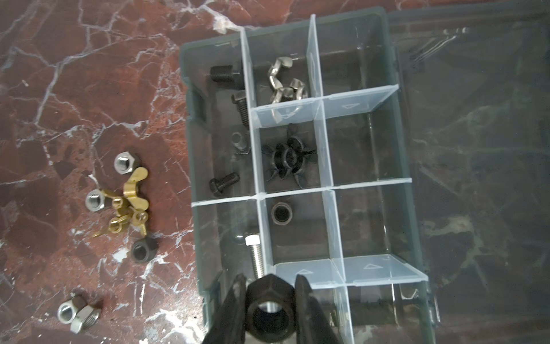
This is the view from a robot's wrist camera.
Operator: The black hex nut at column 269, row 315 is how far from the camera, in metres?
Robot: 0.085 metres
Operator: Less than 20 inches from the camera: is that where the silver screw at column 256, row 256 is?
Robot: Yes
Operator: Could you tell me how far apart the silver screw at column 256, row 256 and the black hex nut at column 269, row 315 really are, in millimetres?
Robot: 121 millimetres
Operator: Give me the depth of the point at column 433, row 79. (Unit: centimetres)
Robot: 21.3 centimetres
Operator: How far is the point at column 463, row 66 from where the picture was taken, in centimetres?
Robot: 21.1 centimetres
